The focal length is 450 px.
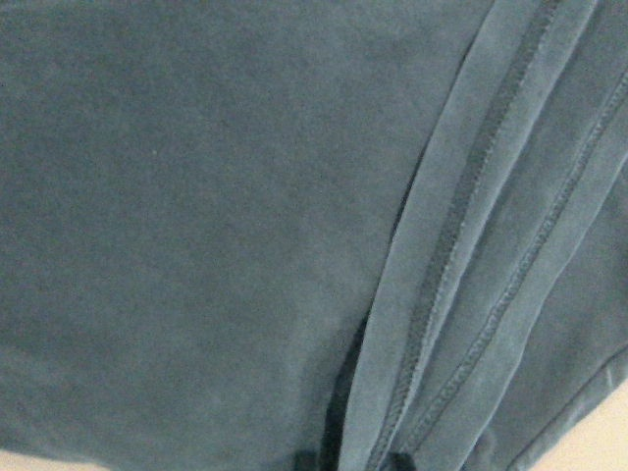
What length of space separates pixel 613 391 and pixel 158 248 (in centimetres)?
19.3

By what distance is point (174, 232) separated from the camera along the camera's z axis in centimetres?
15.1

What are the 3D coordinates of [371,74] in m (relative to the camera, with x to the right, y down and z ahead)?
(0.020, -0.056, 0.160)

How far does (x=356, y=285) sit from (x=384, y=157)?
0.047 m

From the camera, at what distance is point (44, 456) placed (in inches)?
5.89

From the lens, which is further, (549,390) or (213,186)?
(549,390)

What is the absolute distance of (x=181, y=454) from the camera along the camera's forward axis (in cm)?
15.7

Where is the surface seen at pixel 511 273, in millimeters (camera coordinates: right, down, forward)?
(76, 15, 176)

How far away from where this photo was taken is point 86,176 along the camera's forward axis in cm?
14.5

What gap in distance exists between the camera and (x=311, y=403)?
16.5 cm

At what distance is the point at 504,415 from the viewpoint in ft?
0.597

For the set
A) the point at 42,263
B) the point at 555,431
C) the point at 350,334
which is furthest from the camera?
the point at 555,431

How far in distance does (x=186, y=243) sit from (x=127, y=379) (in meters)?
0.049

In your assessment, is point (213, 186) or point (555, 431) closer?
point (213, 186)

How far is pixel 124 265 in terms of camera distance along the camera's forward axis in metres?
0.149

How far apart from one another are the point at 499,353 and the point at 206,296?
114 millimetres

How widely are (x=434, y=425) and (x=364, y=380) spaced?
35 millimetres

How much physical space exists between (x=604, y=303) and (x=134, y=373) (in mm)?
185

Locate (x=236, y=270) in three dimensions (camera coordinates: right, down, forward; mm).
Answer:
(-27, 13, 156)

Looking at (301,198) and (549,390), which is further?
(549,390)

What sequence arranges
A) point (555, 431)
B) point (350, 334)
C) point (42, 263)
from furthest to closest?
point (555, 431) → point (350, 334) → point (42, 263)

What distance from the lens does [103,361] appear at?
0.492 feet

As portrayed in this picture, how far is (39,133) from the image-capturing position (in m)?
0.141
